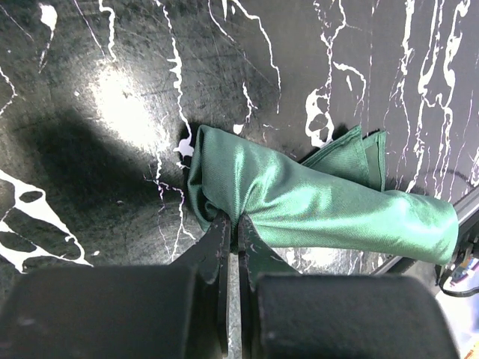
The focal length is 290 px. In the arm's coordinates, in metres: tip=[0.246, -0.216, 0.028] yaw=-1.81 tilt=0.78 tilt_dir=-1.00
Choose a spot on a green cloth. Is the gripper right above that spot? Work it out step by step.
Green cloth: at (328, 201)
Where the gripper would land: (217, 206)
Gap right in the picture ≈ 0.060 m
Gap up in the picture ≈ 0.000 m
Picture right, in the arm's axes = (cos(yaw), sin(yaw)) = (cos(-1.81), sin(-1.81)) = (-0.237, -0.972)
Picture up, in the arm's axes = (-sin(yaw), cos(yaw)) = (0.972, -0.237)
Move = gap right × picture right + gap up × picture up = 0.060 × (-0.237, -0.972) + 0.000 × (0.972, -0.237) = (-0.014, -0.058) m
New position = tip + move = (0.246, -0.216) + (-0.014, -0.058) = (0.232, -0.274) m
Length of the move = √((-0.014)² + (-0.058)²) = 0.060 m
Lined up (within 0.02 m)? 0.060 ≥ 0.02, so no
